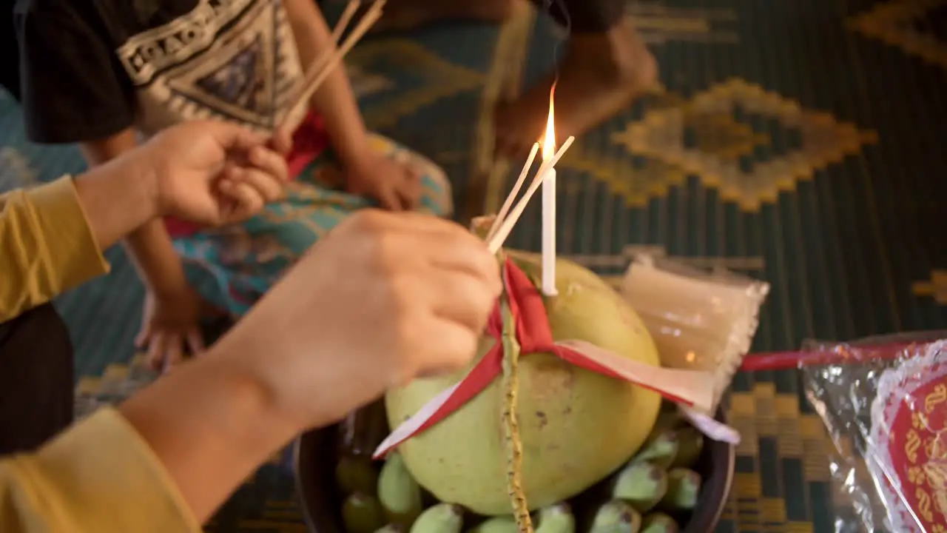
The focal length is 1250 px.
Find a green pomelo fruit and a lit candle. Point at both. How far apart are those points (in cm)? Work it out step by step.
Green pomelo fruit: at (547, 407), depth ≈ 84.9 cm
Lit candle: at (548, 208), depth ≈ 73.7 cm
Difference across the image ≈ 13.0 cm
Depth difference = 84.9 − 73.7 = 11.2 cm
Total distance = √(difference across the image² + depth difference²) = √(13.0² + 11.2²) = 17.2 cm
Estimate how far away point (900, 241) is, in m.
1.351
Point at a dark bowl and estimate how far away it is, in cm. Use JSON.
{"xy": [331, 501], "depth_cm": 92.6}
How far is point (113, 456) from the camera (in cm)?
70.9
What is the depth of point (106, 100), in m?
1.138
